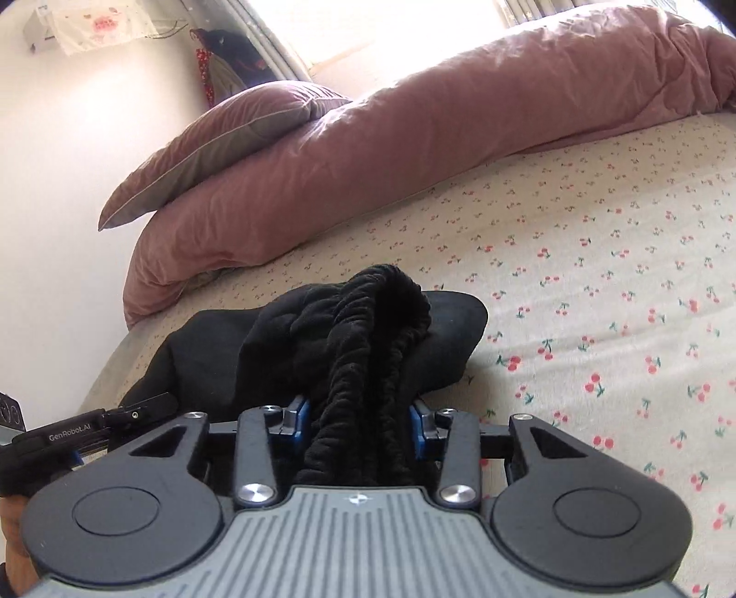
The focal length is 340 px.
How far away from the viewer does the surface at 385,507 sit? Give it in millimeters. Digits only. 54
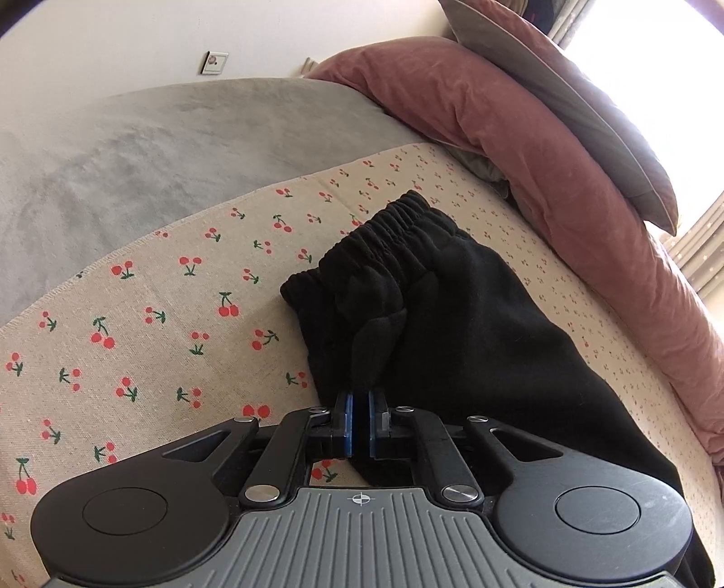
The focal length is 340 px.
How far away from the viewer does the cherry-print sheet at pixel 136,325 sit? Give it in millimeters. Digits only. 144
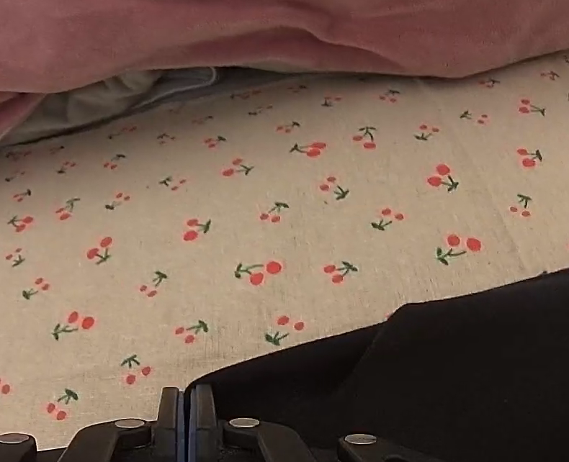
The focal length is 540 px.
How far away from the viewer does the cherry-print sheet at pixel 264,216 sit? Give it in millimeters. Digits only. 224
